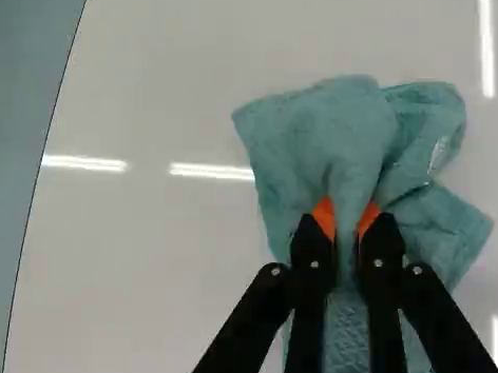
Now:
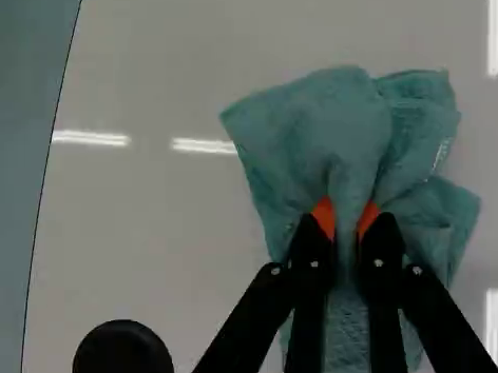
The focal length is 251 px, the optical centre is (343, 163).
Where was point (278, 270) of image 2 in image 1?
on the gripper
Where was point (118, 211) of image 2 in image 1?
[91, 313]
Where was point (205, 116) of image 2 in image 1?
[184, 209]
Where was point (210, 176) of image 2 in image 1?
[187, 276]
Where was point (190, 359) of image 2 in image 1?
out of view
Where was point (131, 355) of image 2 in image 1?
out of view
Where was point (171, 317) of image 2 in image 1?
out of view
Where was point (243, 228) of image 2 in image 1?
hidden
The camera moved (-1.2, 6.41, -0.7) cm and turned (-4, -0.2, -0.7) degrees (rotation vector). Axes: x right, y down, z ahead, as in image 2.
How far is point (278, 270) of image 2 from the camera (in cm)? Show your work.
Match in image 1: it moves with the camera, so can't triangulate
Estimated depth ≈ 12.2 cm
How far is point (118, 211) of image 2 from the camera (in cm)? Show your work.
Match in image 1: (91, 313)
Lens distortion: too large to triangulate
Estimated depth ≈ 21.1 cm
